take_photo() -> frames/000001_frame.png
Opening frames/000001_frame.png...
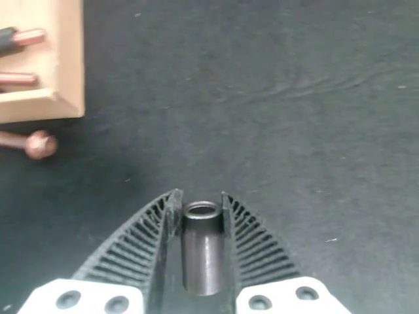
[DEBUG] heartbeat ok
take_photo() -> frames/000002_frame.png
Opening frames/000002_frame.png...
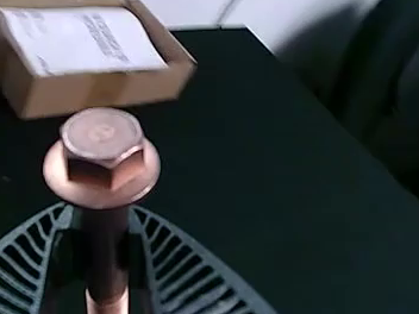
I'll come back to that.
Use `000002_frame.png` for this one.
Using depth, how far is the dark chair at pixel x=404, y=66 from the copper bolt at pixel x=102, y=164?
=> Straight-line distance, the dark chair at pixel x=404, y=66 to the copper bolt at pixel x=102, y=164: 84 cm.
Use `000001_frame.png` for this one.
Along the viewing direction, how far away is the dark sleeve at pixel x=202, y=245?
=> As far as I can tell, the dark sleeve at pixel x=202, y=245 is 13 cm from the camera.
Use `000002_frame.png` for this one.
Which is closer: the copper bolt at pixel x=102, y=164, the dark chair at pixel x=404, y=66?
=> Of the dark chair at pixel x=404, y=66 and the copper bolt at pixel x=102, y=164, the one nearer the lens is the copper bolt.
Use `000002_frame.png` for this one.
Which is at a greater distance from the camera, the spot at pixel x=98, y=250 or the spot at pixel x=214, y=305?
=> Of the pair the spot at pixel x=98, y=250 and the spot at pixel x=214, y=305, the one farther out is the spot at pixel x=98, y=250.
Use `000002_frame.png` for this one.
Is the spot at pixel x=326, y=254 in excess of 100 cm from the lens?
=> No
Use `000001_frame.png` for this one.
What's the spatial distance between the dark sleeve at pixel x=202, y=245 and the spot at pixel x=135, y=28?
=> The straight-line distance between the dark sleeve at pixel x=202, y=245 and the spot at pixel x=135, y=28 is 20 cm.
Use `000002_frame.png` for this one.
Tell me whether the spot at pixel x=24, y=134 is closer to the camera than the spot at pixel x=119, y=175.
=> No
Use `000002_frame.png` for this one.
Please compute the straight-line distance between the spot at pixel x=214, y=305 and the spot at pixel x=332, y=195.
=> The spot at pixel x=214, y=305 and the spot at pixel x=332, y=195 sit about 53 cm from each other.
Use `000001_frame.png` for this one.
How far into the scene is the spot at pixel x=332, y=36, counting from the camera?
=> The camera's distance to the spot at pixel x=332, y=36 comes out to 24 cm.
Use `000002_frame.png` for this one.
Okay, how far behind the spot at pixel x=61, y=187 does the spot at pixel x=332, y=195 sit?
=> From the viewpoint, the spot at pixel x=332, y=195 is farther than the spot at pixel x=61, y=187 by approximately 50 cm.
